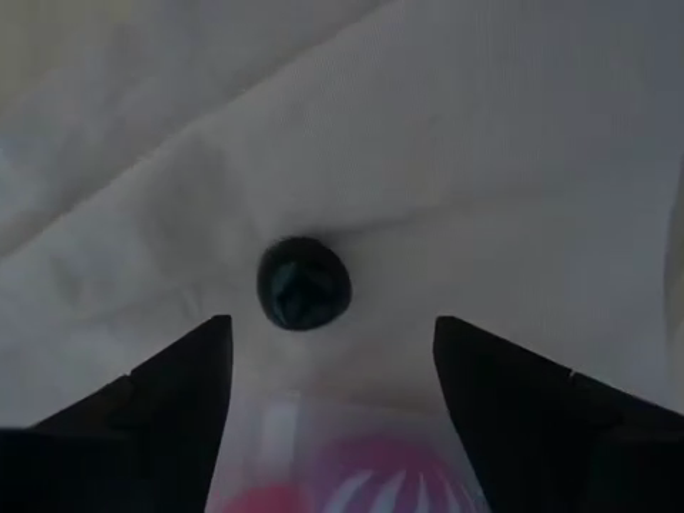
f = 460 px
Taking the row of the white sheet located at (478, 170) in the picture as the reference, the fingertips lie below it.
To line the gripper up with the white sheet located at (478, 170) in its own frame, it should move 3.5 cm right and 3.8 cm up.
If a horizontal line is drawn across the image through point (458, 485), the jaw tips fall above it.
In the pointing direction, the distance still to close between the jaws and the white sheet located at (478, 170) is 1.9 cm.
